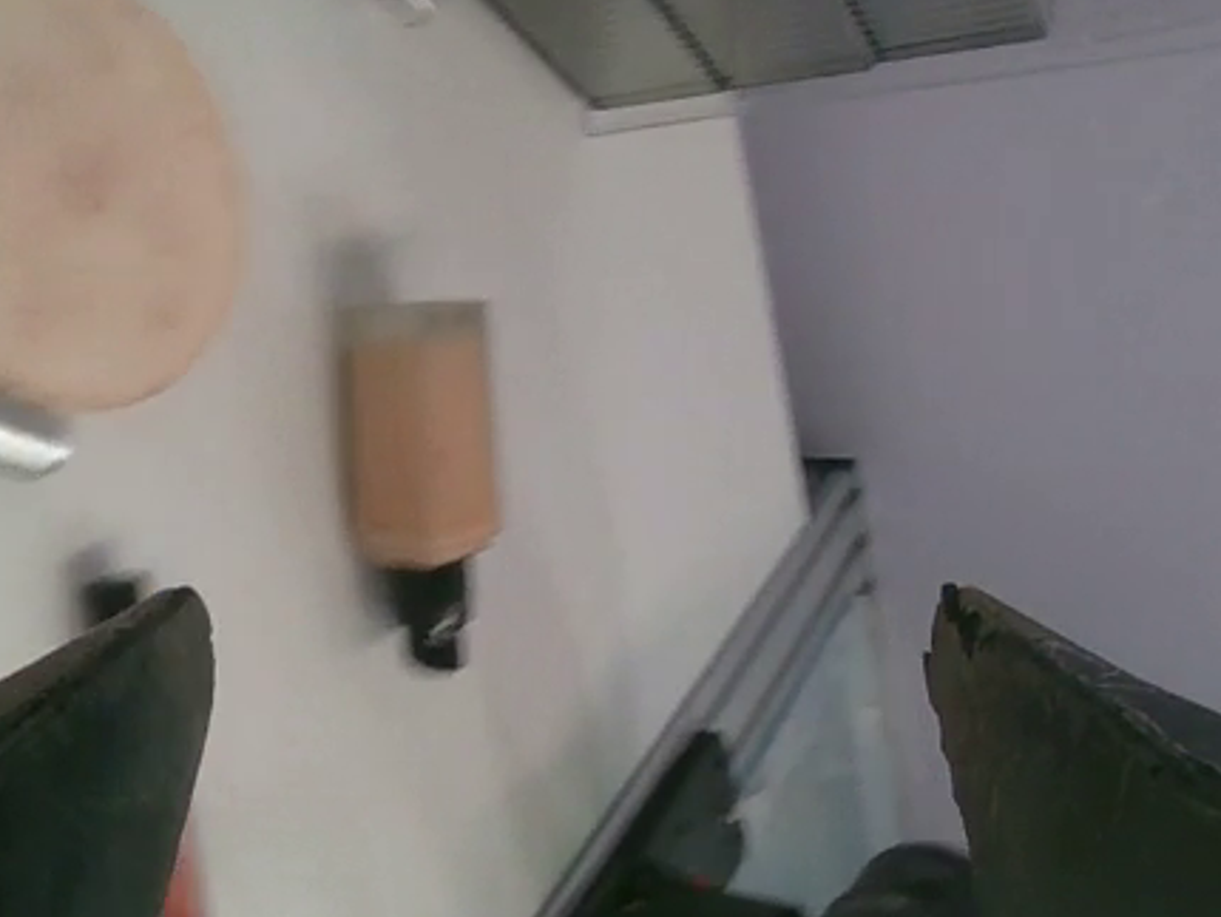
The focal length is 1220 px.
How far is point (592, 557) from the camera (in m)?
0.44
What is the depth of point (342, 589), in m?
0.33
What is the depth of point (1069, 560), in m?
0.64
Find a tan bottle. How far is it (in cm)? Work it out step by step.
Pixel: (418, 344)
Opposite edges: (417, 306), (430, 666)
Span in the image = sqrt((430 - 417)**2 + (666 - 306)**2) = 360 px
Physical span ~ 9.7 cm
Depth = focal length * physical span / span in the image = 1220 * 9.7 / 360 = 32.9 cm
